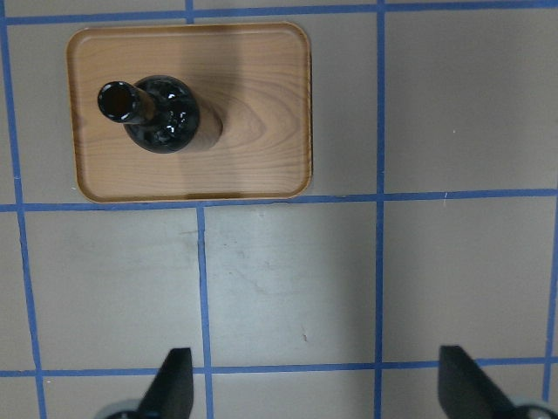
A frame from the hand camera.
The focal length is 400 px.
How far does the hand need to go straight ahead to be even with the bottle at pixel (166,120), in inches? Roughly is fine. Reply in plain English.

For the fingertips to be even with the bottle at pixel (166,120), the arm must advance 8 inches.

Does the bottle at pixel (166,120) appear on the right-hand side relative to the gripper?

no

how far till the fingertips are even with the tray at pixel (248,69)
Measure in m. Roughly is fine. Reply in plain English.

The axial distance from the jaws to the tray at pixel (248,69) is 0.38 metres.

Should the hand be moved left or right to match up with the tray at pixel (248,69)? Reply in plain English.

The lateral correction needed for the tray at pixel (248,69) is to the left.

